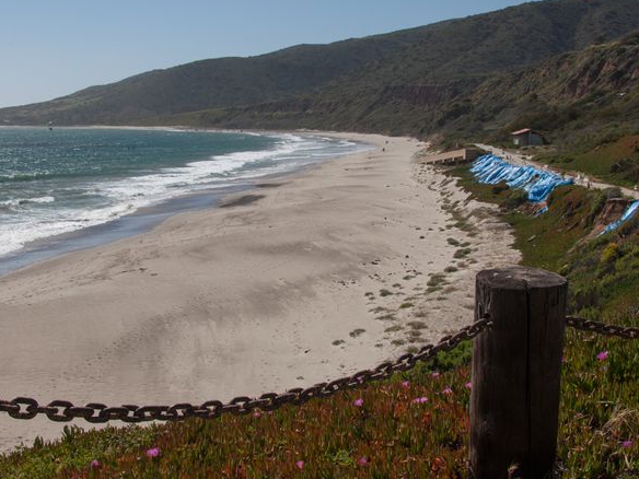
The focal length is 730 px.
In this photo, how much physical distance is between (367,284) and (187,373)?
670cm

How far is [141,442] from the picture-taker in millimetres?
5326

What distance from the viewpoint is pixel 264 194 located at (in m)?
37.8

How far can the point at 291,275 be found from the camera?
18744 mm

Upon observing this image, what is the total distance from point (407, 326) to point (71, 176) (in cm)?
4473

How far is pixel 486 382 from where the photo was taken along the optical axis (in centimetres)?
338

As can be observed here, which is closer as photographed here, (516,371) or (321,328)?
(516,371)

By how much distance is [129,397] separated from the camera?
11193mm

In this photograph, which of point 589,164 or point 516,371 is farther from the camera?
point 589,164

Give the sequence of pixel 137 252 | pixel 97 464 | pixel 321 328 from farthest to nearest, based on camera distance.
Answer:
pixel 137 252
pixel 321 328
pixel 97 464

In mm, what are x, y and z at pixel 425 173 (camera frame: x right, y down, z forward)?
(6471, -4069, 45179)

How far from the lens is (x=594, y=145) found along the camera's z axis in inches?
1375

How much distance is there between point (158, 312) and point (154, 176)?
3903cm

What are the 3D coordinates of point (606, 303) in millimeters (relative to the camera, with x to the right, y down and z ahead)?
(4756, 1060, 12306)

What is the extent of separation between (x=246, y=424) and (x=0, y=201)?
3627 cm

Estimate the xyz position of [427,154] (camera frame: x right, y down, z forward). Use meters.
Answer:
(8.44, -6.66, 57.73)

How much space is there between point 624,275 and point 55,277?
13855 millimetres

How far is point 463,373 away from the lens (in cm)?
601

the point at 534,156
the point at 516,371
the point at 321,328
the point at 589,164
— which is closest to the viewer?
the point at 516,371

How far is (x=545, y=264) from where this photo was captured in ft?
60.1

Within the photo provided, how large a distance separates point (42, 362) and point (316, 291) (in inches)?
265

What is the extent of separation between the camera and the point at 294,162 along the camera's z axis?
60.9m
